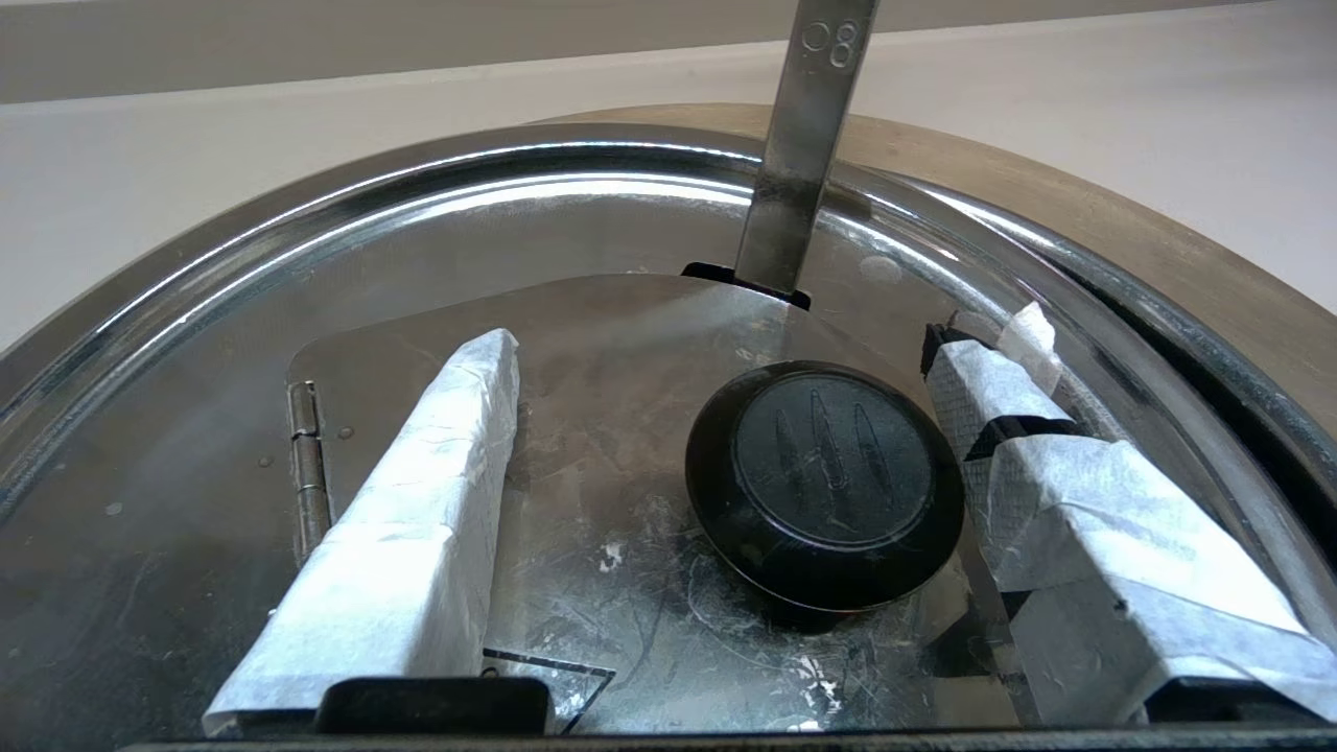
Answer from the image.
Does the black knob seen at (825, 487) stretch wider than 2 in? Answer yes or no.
No

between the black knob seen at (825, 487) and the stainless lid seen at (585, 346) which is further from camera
The stainless lid, it's more distant.

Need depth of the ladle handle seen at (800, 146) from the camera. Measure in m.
About 0.135 m.

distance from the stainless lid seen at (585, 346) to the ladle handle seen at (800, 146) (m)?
I'd say 0.059 m.

